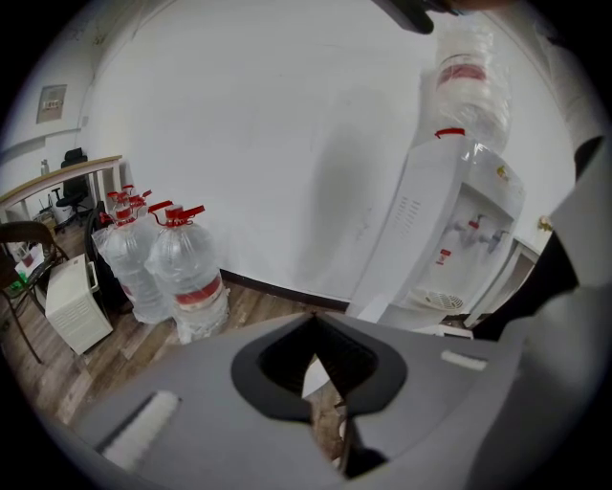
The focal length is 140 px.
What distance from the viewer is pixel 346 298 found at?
710 millimetres

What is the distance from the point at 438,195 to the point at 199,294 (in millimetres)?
741

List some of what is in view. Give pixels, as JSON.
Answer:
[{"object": "bottle", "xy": [468, 77]}, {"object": "white water dispenser", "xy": [449, 239]}]

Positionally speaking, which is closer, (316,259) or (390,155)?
(390,155)

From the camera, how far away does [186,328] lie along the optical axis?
0.43m

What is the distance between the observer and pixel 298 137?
42.5 cm

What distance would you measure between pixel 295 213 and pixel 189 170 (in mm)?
548

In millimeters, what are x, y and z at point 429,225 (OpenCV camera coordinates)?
(263, -39, 253)

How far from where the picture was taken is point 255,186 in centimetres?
52.1

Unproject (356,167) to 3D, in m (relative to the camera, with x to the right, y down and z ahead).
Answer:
(0.168, -0.261, 0.447)

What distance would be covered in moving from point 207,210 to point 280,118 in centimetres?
50.8

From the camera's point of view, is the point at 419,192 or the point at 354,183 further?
the point at 354,183

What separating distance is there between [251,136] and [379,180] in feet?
1.61

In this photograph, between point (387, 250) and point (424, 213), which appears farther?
point (387, 250)

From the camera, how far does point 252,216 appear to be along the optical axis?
0.58 meters

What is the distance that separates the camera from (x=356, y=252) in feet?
1.93

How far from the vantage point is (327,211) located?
53.1cm

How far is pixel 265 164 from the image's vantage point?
479mm
